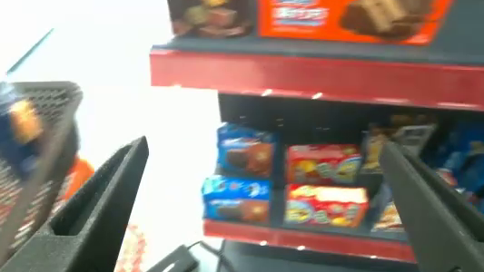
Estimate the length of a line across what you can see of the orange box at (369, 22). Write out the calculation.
Real size ≈ 17.6 cm
Opposite edges: (260, 22), (441, 22)
Apparent size = 441 − 260 = 181 px
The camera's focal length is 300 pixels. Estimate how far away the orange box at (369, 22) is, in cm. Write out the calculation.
Depth = focal length × real size ÷ apparent size = 300 × 17.6 ÷ 181 = 29.2 cm
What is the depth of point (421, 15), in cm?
28.0
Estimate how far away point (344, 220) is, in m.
0.572
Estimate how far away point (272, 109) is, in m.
0.649
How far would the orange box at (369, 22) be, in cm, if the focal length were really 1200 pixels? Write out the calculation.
Depth = focal length × real size ÷ apparent size = 1200 × 17.6 ÷ 181 = 116.7 cm
